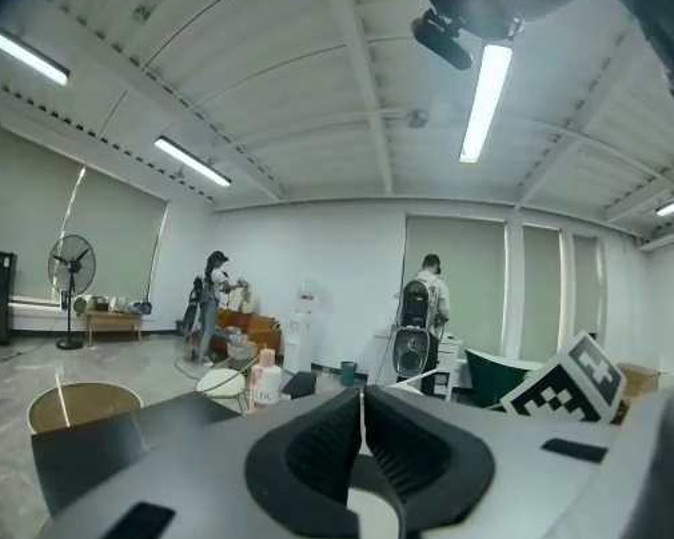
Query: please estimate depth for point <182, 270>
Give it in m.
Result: 3.483
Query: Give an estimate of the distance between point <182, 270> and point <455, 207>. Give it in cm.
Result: 489.9
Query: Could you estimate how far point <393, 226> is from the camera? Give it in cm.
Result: 282.8
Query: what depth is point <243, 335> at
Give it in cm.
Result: 264.0
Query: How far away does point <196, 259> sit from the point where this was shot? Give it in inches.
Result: 148.2
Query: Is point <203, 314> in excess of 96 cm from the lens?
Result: Yes
